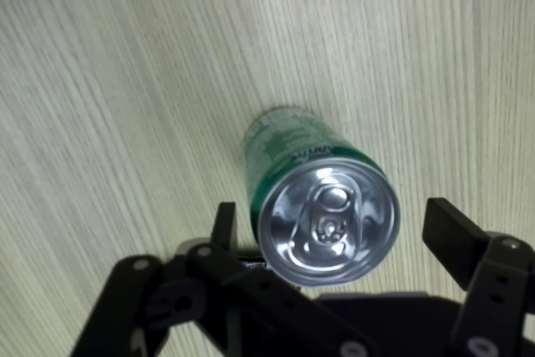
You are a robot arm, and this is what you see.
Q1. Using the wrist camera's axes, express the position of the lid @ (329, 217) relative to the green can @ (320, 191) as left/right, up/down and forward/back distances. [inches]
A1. right by 0.1 inches, down by 0.4 inches, forward by 0.1 inches

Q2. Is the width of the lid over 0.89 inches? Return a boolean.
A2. true

